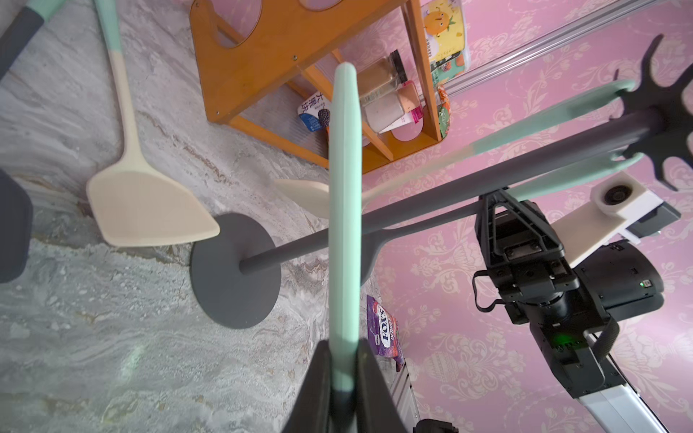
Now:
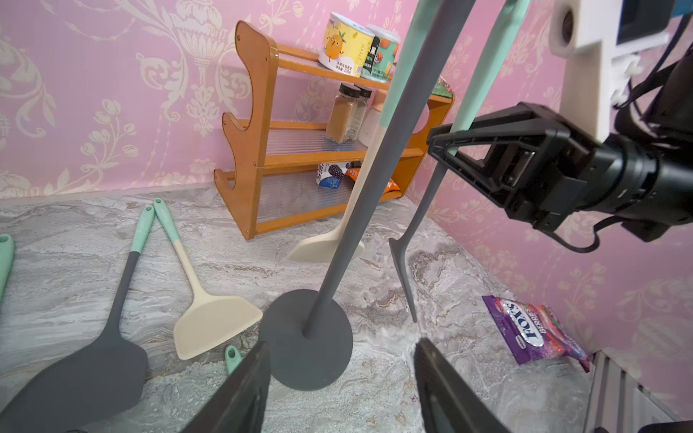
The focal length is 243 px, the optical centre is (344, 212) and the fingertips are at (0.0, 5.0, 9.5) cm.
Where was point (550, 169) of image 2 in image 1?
[538, 265]
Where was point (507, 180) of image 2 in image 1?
[507, 252]
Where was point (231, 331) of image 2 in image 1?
[177, 236]
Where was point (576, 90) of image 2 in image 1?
[576, 227]
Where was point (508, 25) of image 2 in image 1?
[606, 168]
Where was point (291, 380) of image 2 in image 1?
[213, 310]
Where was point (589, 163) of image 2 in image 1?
[566, 281]
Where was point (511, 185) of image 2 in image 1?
[508, 257]
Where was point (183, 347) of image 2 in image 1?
[105, 223]
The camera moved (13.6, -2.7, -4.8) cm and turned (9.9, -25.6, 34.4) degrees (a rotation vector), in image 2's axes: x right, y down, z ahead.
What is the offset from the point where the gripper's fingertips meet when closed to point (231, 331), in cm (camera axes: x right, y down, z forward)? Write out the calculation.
Match in image 1: (177, 236)
Lens distortion: small
Corrected for the turn = (177, 236) rotated by (-9.9, 25.6, -34.4) degrees = (344, 323)
Parallax in x = 344 − 231 = 113 px
Pixels from centre = 344 − 344 = 0 px
Depth = (focal length × move right − pixels from centre × move ahead) ÷ parallax = (243 × 13.6 − 0 × (-4.8)) ÷ 113 = (3304.8 − 0) ÷ 113 = 3304.8 ÷ 113 = 29.2 cm
Right of the camera ≈ -13.6 cm
Down from the camera ≈ 13.4 cm
From the fingertips = (right, down, depth) − fingertips = (-13.6, 13.4, 29.2) − (0.0, 5.0, 9.5) = (-13.6, 8.4, 19.7) cm
Would the fingertips close on that exact spot? no
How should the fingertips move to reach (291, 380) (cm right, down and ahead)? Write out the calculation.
Match in image 1: (213, 310)
Lens distortion: small
Corrected for the turn = (213, 310) rotated by (-9.9, 25.6, -34.4) degrees = (410, 380)
Parallax in x = 410 − 291 = 119 px
Pixels from centre = 410 − 344 = 66 px
Depth = (focal length × move right − pixels from centre × move ahead) ÷ parallax = (243 × 13.6 − 66 × (-4.8)) ÷ 119 = (3304.8 − (-316.8)) ÷ 119 = 3621.6 ÷ 119 = 30.4 cm
Right of the camera ≈ -6.6 cm
Down from the camera ≈ 19.7 cm
From the fingertips = (right, down, depth) − fingertips = (-6.6, 19.7, 30.4) − (0.0, 5.0, 9.5) = (-6.6, 14.7, 20.9) cm
Would the fingertips close on that exact spot? no
